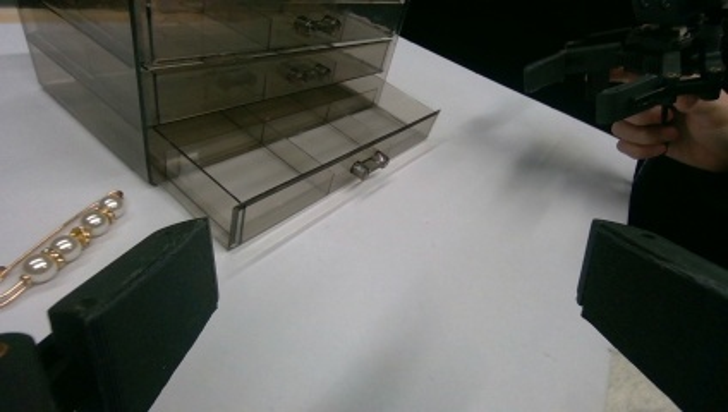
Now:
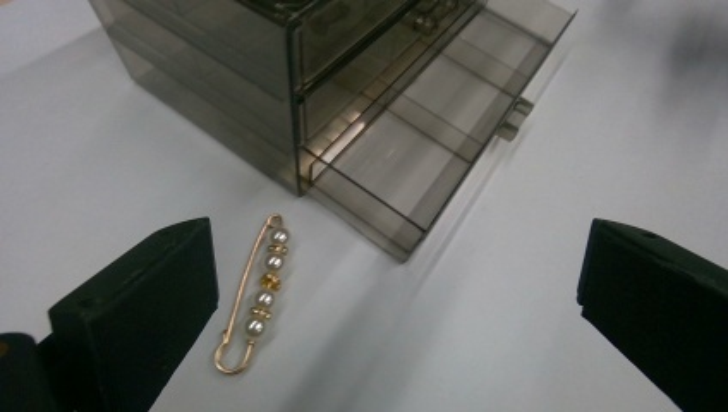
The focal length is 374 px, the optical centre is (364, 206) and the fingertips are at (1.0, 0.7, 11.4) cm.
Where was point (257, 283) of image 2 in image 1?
[66, 232]
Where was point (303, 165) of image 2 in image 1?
[153, 147]
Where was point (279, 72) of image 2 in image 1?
[125, 35]
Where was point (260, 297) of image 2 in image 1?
[59, 241]
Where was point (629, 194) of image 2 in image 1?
[467, 241]
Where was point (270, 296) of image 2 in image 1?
[71, 244]
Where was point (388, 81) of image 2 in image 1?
[260, 116]
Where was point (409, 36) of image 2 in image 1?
[281, 84]
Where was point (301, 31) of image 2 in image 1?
[149, 8]
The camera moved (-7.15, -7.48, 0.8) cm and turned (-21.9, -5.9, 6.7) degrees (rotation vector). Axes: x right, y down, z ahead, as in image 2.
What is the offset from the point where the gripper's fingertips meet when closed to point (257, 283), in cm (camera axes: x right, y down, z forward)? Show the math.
Match in image 1: (66, 232)
Lens distortion: small
With the camera's turn undone = (66, 232) rotated by (21.9, 5.9, -6.7) degrees = (114, 121)
Disparity in y = 121 - 283 = -162 px
Pixels from centre = 121 - 206 = -85 px
Depth = (focal length * move down - pixels from centre * move ahead) / disparity = (374 * (-7.48) - (-85) * 0.8) / (-162) = (-2797.52 - (-68)) / (-162) = -2729.52 / (-162) = 16.8 cm
Right of the camera = (x - centre x) * depth / focal length = (257 - 364) * 16.8 / 374 = -4.8 cm
Down from the camera = (y - centre y) * depth / focal length = (283 - 206) * 16.8 / 374 = 3.5 cm
Offset = (right, down, depth) - fingertips = (-4.8, 3.5, 16.8) - (1.0, 0.7, 11.4) = (-5.8, 2.8, 5.4) cm
If I closed now, would that point be between the fingertips? no
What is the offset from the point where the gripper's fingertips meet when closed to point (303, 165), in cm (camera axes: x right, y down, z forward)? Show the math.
Match in image 1: (153, 147)
Lens distortion: small
With the camera's turn undone = (153, 147) rotated by (21.9, 5.9, -6.7) degrees = (164, 18)
Disparity in y = 18 - 165 = -147 px
Pixels from centre = 18 - 206 = -188 px
Depth = (focal length * move down - pixels from centre * move ahead) / disparity = (374 * (-7.48) - (-188) * 0.8) / (-147) = (-2797.52 - (-150.4)) / (-147) = -2647.12 / (-147) = 18.0 cm
Right of the camera = (x - centre x) * depth / focal length = (303 - 364) * 18.0 / 374 = -2.9 cm
Down from the camera = (y - centre y) * depth / focal length = (165 - 206) * 18.0 / 374 = -2.0 cm
Offset = (right, down, depth) - fingertips = (-2.9, -2.0, 18.0) - (1.0, 0.7, 11.4) = (-3.9, -2.7, 6.6) cm
If I closed now, would that point be between the fingertips? no
